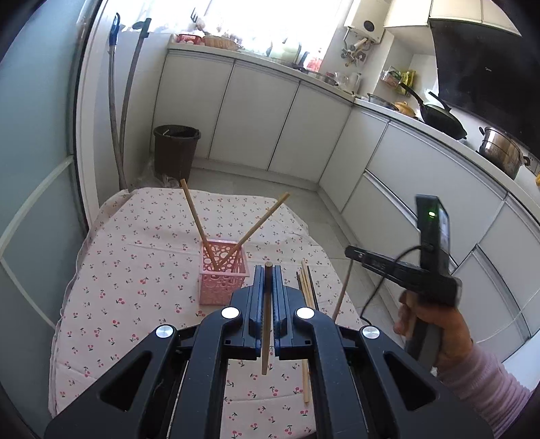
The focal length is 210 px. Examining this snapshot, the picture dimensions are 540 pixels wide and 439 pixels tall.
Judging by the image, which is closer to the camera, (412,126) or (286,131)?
(412,126)

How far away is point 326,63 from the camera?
4.603ft

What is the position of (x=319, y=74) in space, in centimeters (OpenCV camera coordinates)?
(34.4, -101.0, 118.4)

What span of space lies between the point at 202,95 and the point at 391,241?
1253 millimetres

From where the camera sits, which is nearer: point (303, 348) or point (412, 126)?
point (303, 348)

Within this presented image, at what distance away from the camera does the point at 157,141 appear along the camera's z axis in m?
0.896

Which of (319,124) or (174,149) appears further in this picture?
(319,124)

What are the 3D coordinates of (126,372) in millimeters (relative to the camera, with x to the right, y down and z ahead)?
(-47, 50, 42)

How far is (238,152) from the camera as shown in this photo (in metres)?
1.278

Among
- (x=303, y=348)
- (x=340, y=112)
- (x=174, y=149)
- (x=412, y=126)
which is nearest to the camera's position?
(x=303, y=348)

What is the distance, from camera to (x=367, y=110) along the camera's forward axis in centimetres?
105.3

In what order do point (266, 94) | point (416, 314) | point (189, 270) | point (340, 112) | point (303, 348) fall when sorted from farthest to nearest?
point (340, 112)
point (266, 94)
point (189, 270)
point (416, 314)
point (303, 348)

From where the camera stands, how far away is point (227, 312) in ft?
0.263

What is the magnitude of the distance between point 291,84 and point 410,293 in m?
1.240

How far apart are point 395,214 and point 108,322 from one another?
41.64 inches

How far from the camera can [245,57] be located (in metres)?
0.903

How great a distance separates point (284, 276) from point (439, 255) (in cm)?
36.0

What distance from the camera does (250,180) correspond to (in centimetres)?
139.7

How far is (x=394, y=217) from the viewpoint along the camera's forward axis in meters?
0.850

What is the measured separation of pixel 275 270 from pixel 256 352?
5.6 cm

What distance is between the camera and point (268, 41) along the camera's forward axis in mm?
1258

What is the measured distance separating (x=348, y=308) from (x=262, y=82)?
117.4cm

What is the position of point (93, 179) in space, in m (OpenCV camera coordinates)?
(-0.421, -0.097, 0.361)
